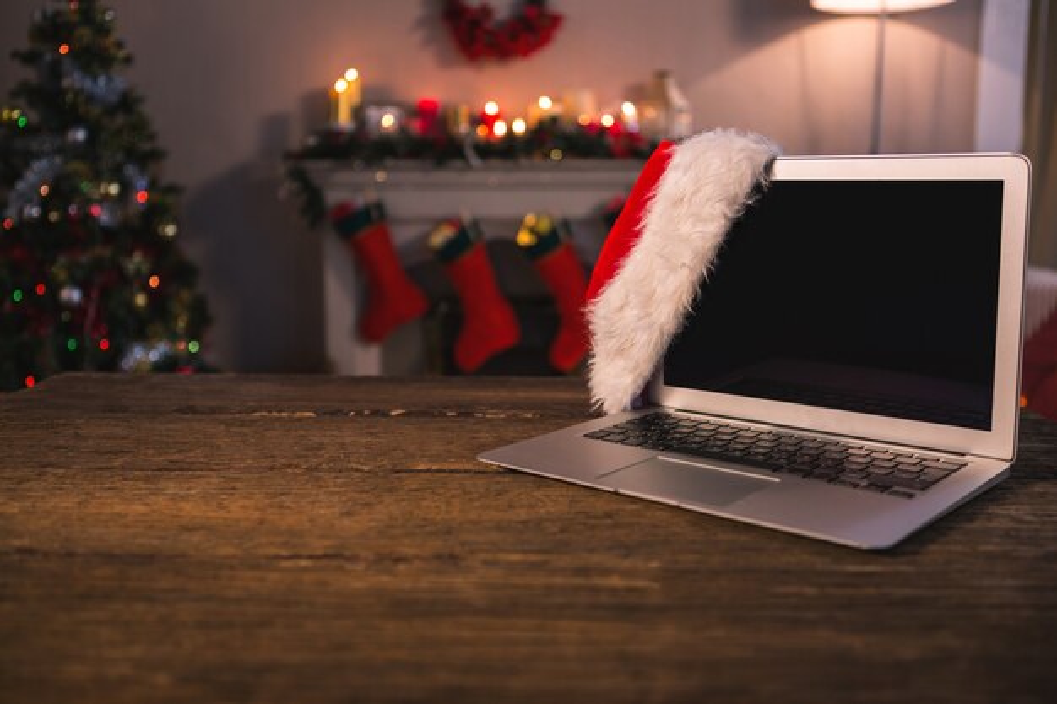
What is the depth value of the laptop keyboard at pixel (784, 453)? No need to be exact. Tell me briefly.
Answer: Looking through the camera, the laptop keyboard at pixel (784, 453) is about 107 cm away.
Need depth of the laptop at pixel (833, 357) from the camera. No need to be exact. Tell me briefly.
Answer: Along the camera's viewing axis, the laptop at pixel (833, 357) is 111 cm out.
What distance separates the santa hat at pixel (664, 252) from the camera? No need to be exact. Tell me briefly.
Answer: The distance from the camera to the santa hat at pixel (664, 252) is 114 cm.
